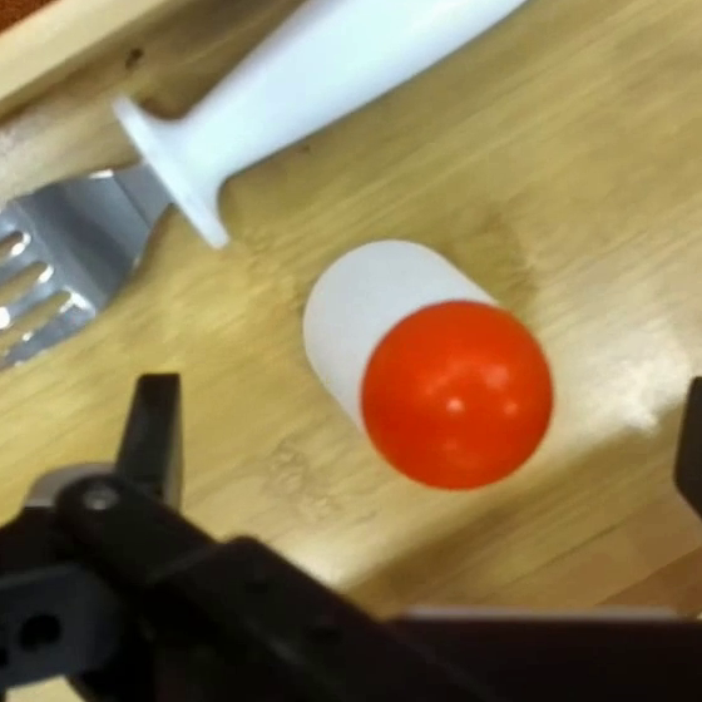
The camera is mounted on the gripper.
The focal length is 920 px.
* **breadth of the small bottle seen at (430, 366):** 0.028 metres
